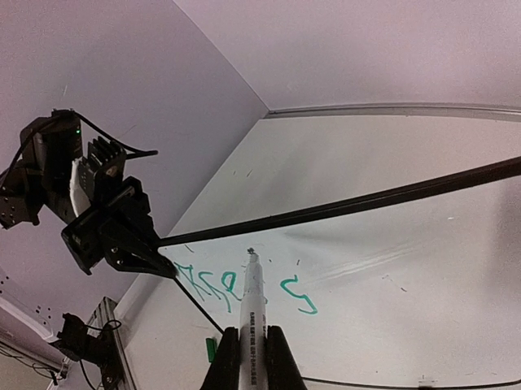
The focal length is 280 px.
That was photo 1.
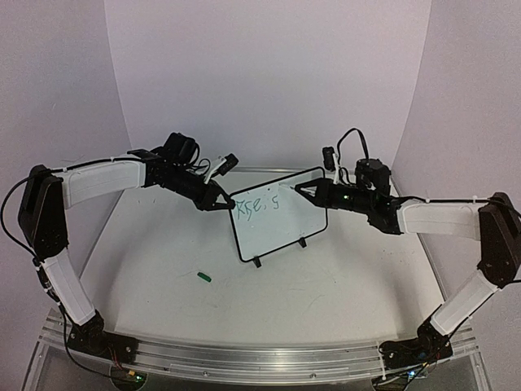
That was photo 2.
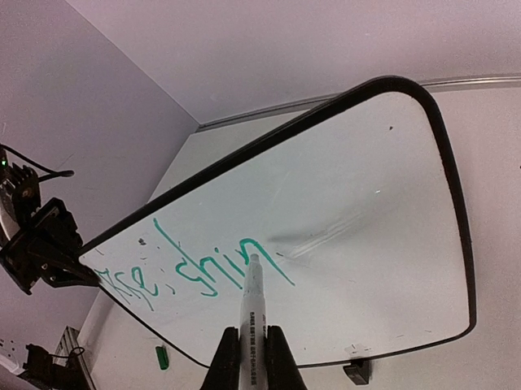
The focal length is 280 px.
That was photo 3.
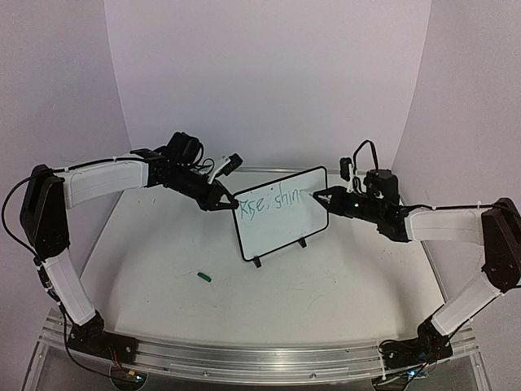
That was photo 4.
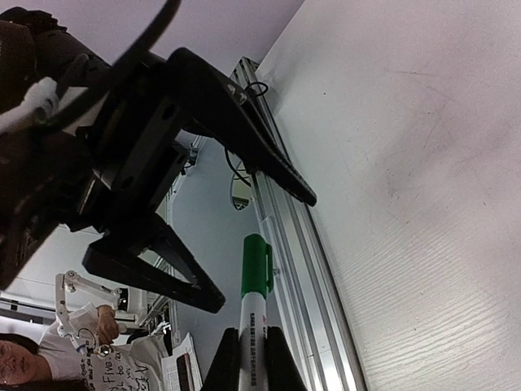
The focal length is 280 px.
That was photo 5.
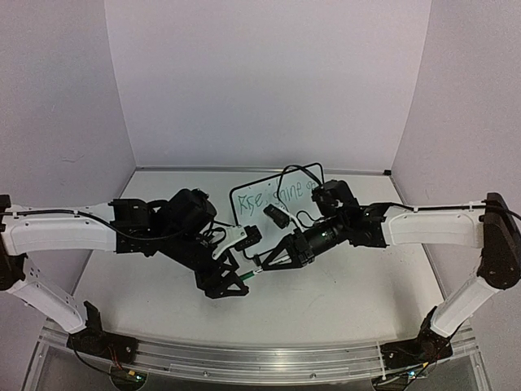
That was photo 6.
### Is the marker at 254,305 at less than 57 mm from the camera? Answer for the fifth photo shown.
no

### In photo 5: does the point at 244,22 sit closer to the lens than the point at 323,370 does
no

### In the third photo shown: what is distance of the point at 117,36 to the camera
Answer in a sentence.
The point at 117,36 has a depth from the camera of 631 mm.

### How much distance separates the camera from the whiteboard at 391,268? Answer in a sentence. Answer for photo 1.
Looking through the camera, the whiteboard at 391,268 is about 135 mm away.

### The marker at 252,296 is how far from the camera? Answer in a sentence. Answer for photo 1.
In camera coordinates, the marker at 252,296 has a depth of 109 mm.

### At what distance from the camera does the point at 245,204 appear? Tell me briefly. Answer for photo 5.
The point at 245,204 sits 485 mm from the camera.

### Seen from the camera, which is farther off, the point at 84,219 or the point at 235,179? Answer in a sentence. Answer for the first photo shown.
As for the point at 84,219 and the point at 235,179, the farther away is the point at 235,179.

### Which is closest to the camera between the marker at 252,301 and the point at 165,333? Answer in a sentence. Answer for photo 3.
For the marker at 252,301 versus the point at 165,333, closer to the camera is the marker at 252,301.

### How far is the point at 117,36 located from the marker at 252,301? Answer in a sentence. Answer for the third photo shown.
The estimated distance from the marker at 252,301 to the point at 117,36 is 811 mm.

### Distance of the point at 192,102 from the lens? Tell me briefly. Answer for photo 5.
The scene depth at the point at 192,102 is 102 mm.

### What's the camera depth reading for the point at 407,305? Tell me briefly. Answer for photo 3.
The scene depth at the point at 407,305 is 161 mm.

